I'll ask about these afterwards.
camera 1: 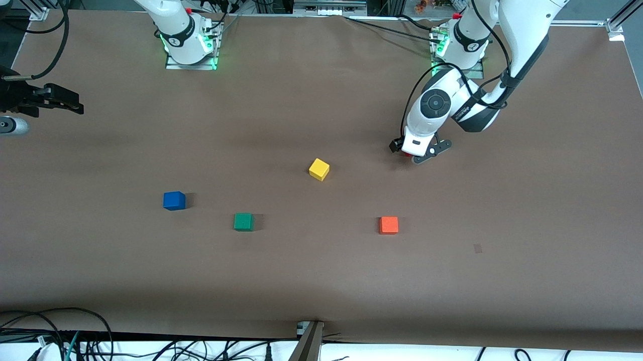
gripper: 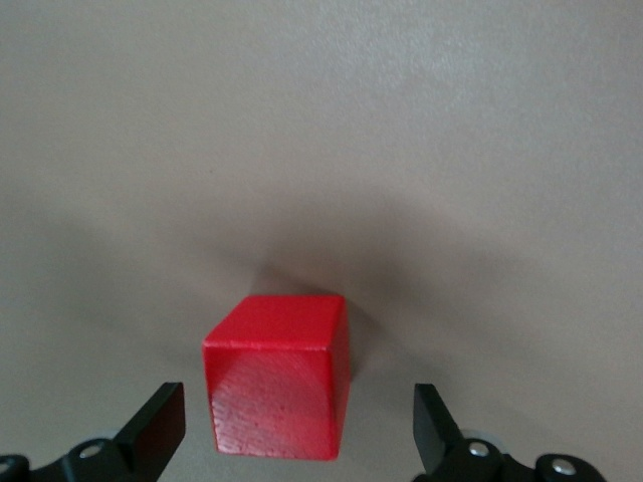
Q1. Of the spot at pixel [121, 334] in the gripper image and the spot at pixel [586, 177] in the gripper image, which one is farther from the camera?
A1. the spot at pixel [121, 334] in the gripper image

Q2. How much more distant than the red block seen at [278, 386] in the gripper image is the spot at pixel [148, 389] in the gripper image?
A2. 3 inches

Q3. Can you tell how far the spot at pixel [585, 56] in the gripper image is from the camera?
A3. 6 inches

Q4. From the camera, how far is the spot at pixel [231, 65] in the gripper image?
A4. 6 inches

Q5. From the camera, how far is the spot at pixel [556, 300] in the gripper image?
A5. 6 inches

